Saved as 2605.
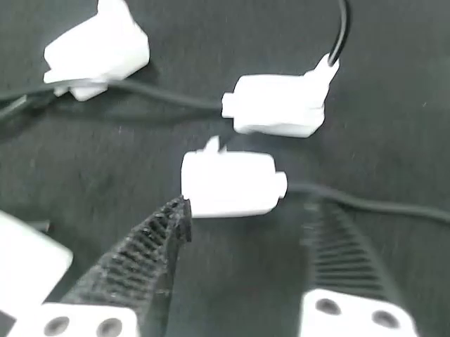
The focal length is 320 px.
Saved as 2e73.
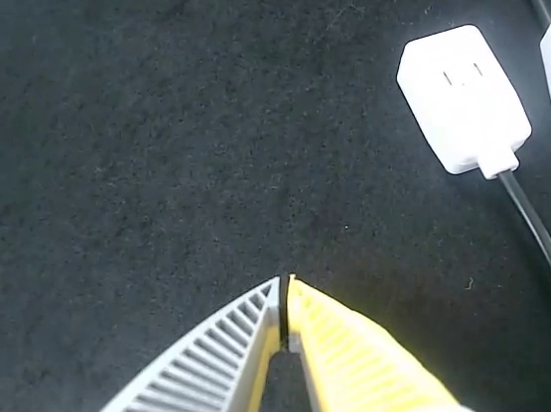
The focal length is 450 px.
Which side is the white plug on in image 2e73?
right
